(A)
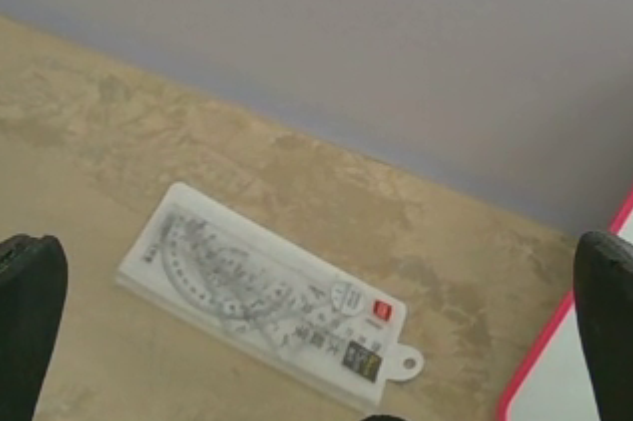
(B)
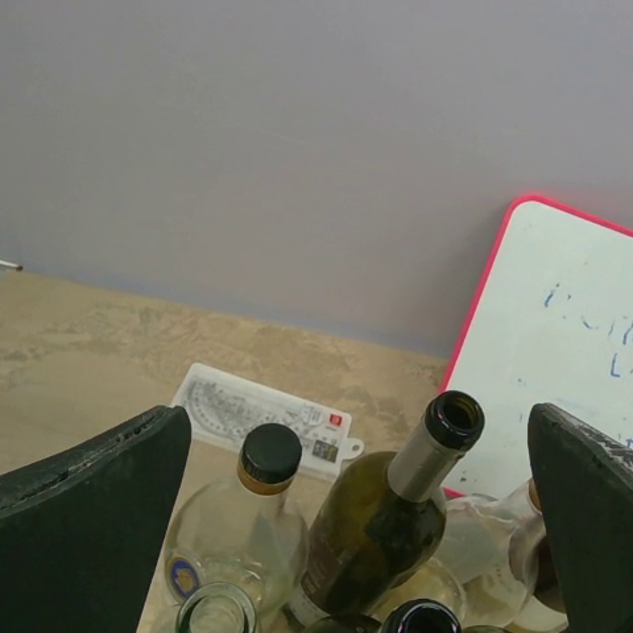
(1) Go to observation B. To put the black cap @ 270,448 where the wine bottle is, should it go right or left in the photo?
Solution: right
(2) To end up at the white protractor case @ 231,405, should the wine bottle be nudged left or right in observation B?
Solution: left
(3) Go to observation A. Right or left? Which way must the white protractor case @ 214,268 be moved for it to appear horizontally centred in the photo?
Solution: right
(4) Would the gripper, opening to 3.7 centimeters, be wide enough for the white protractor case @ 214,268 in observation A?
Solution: no
